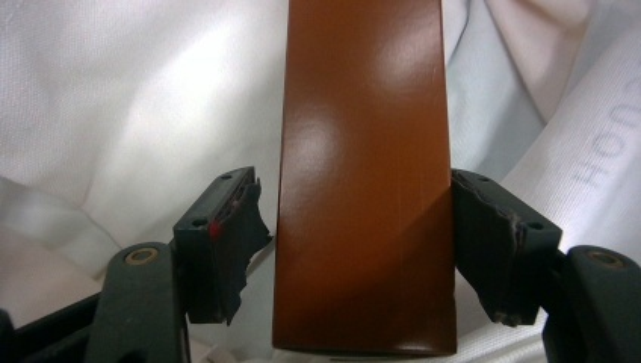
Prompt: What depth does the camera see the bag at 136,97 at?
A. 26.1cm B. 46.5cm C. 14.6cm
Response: C

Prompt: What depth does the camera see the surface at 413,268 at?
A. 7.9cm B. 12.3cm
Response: A

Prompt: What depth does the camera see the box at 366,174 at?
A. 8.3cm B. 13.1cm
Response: A

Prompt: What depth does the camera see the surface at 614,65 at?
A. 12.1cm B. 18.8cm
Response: A

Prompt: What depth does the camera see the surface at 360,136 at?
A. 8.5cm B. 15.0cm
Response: A

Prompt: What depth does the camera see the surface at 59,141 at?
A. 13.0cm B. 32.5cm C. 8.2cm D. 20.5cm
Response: A

